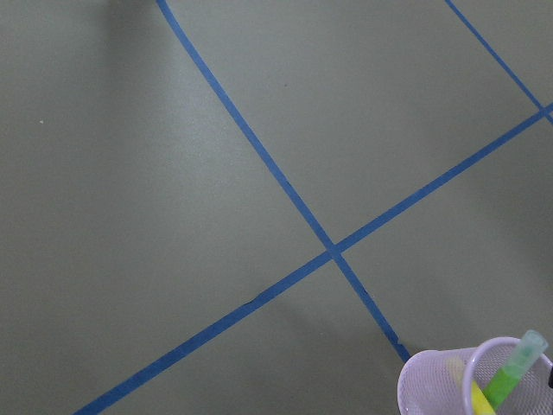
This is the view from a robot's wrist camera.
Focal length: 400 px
Q: Estimate how far the point at (179, 52) lies from the point at (519, 135) in the physical scene.
a) 248.3cm
b) 78.2cm
c) 43.8cm
d) 139.3cm
A: c
Q: Estimate how far the point at (473, 29) lies from the point at (117, 63) in the physical scene.
a) 88.2cm
b) 49.2cm
c) 283.5cm
d) 158.1cm
A: b
Q: Estimate how far the point at (293, 316) lies from the point at (381, 147) in the physical scene.
a) 89.2cm
b) 179.6cm
c) 44.3cm
d) 22.0cm
A: d
Q: depth from camera for the point at (37, 347)
a) 30.5cm
b) 66.6cm
A: a
